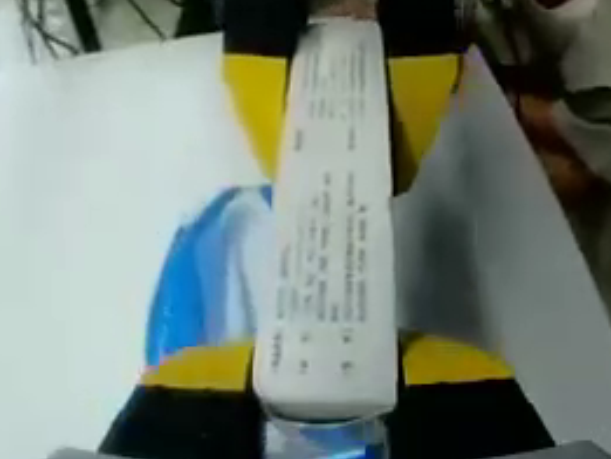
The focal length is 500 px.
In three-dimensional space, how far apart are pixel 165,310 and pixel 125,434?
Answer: Roughly 15.1 cm in a straight line.
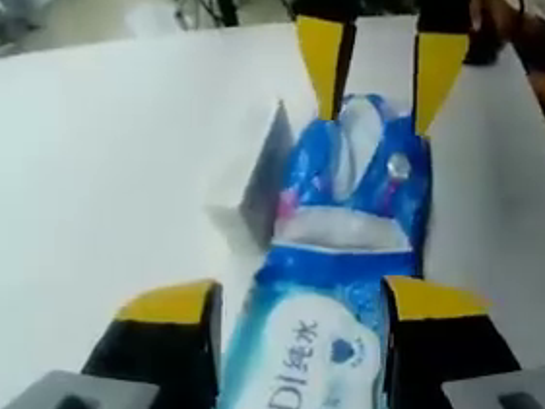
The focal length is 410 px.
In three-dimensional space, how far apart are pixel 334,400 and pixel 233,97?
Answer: Roughly 34.0 cm in a straight line.
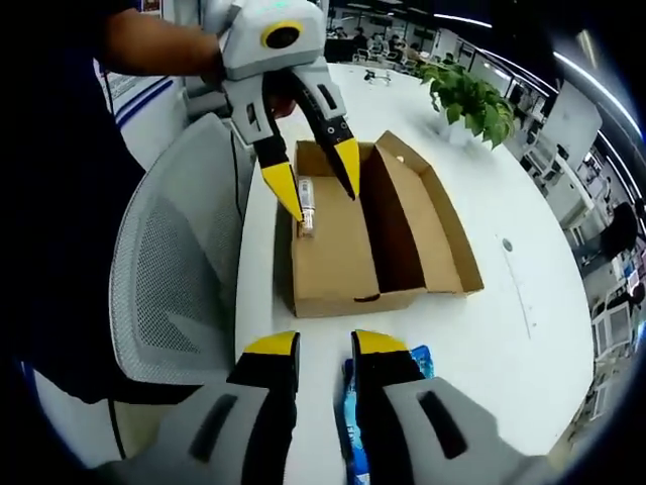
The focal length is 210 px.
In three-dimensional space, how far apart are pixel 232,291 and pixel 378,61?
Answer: Roughly 635.6 cm in a straight line.
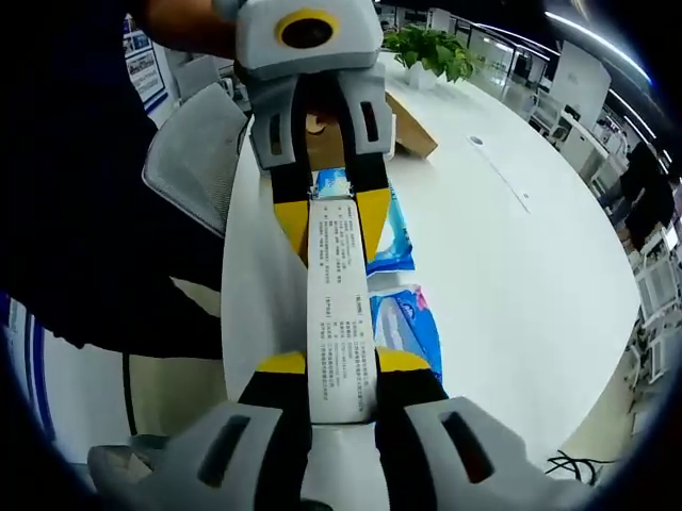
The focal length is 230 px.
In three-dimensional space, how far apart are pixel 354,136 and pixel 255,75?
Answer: Roughly 7.3 cm in a straight line.
